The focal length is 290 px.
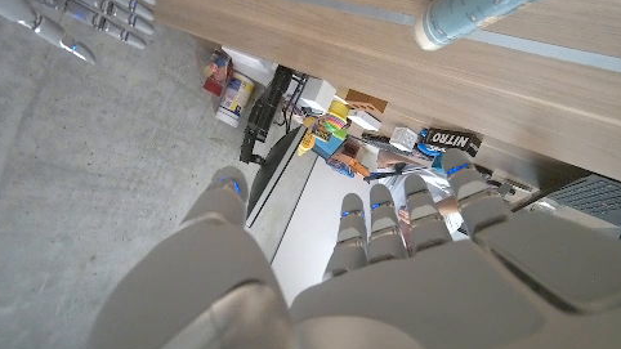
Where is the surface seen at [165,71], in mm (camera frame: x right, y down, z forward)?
(-534, -346, 1055)

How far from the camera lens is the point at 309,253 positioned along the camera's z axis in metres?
2.390

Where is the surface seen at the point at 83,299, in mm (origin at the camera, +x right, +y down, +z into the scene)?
(-900, 456, 1088)

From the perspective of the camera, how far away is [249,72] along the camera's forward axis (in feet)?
3.976

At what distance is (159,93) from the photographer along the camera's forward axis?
1.064 meters

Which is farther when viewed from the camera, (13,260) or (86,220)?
(86,220)

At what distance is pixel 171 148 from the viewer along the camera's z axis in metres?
1.198

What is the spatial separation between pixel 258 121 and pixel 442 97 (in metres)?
0.549

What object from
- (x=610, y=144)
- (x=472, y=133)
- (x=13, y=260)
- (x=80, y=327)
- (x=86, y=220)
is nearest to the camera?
(x=610, y=144)

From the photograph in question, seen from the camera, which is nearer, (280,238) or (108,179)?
(108,179)

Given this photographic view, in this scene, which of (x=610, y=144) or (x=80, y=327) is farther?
(x=80, y=327)

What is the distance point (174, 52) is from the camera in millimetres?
1064

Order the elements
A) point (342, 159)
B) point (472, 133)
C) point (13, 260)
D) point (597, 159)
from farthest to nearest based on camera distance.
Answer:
point (342, 159) > point (13, 260) > point (472, 133) > point (597, 159)

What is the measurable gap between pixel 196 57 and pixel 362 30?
947 millimetres

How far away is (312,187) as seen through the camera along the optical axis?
8.130ft

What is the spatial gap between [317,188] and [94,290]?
1661 mm

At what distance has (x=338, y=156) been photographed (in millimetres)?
2057

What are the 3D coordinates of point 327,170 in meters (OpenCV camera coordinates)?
(0.146, -0.025, 2.449)

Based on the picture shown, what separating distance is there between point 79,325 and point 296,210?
5.351ft

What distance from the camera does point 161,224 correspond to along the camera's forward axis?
129.1 cm

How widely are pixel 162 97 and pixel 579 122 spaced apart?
1.163m

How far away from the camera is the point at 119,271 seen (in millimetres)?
1183

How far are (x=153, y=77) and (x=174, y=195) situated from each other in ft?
1.612
